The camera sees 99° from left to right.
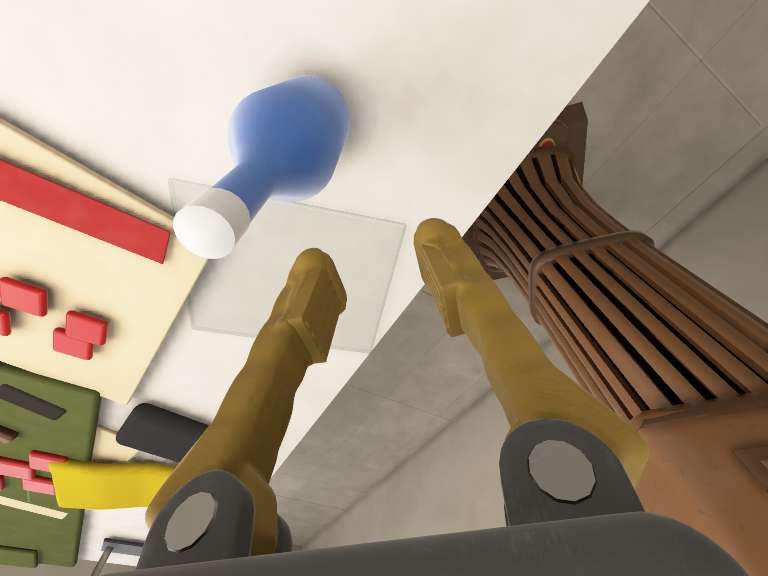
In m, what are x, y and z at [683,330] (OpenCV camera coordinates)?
(0.453, 0.064, 0.496)

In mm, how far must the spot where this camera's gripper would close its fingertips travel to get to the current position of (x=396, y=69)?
409

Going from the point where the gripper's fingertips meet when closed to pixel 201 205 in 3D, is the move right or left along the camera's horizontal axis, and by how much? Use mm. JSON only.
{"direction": "left", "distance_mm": 92}

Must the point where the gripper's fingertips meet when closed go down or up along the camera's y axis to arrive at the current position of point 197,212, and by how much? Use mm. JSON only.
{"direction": "up", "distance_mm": 30}

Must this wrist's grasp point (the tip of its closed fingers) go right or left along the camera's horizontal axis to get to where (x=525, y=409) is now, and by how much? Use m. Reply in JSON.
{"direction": "right", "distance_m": 0.030}

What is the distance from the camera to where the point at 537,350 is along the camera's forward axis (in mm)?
72

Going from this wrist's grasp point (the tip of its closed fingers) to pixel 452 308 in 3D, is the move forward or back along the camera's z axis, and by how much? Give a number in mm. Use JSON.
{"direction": "back", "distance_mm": 35}

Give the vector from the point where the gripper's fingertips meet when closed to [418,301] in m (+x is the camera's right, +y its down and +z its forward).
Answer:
(0.171, 0.075, 1.466)

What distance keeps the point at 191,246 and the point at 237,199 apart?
0.123 ft

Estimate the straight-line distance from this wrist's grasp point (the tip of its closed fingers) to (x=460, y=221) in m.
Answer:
0.46

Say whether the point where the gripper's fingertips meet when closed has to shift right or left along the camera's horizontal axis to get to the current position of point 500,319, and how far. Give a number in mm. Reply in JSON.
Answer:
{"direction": "right", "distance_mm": 32}

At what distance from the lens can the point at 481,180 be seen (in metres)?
0.52

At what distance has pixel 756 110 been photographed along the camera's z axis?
1141 mm

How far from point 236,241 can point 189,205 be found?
0.03m

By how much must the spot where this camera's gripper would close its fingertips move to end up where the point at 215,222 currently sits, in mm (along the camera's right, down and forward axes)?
(-85, -25, 36)

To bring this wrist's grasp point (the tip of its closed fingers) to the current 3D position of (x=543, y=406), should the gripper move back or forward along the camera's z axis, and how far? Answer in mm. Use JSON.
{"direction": "back", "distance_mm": 74}

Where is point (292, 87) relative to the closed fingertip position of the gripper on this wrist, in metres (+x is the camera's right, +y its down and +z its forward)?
(-0.084, -0.181, 0.175)

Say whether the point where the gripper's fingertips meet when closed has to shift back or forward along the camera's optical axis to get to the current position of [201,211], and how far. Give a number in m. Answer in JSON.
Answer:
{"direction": "forward", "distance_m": 0.033}

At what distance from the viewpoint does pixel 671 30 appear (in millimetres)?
1007

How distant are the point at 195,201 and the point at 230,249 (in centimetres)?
3.0
